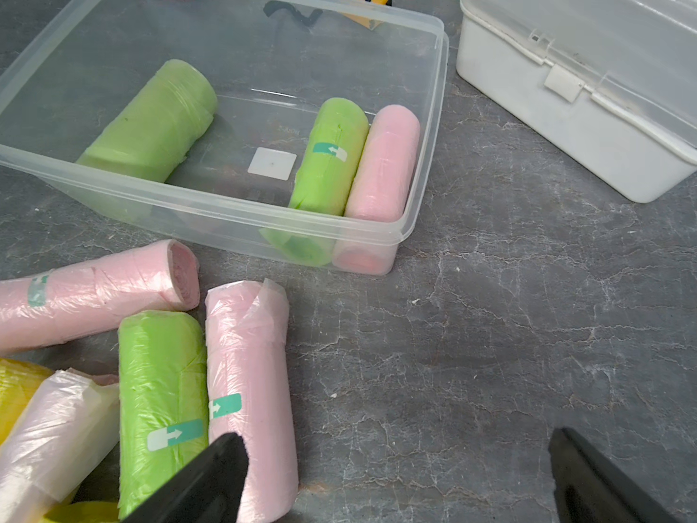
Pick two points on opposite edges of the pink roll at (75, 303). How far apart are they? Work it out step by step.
Physical size ≈ 4.8 cm
Edges: (66, 266), (83, 336)
Apparent size = √((83 - 66)² + (336 - 266)²) = 72 px
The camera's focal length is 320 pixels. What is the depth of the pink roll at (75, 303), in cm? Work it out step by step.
Distance from the camera = focal length · physical size / apparent size = 320 · 4.8 / 72 = 21.3 cm
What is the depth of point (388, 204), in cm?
25.0
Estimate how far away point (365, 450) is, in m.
0.231
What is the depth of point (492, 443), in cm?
23.6
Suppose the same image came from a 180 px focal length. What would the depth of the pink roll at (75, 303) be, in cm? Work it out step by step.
Distance from the camera = focal length · physical size / apparent size = 180 · 4.8 / 72 = 12.0 cm
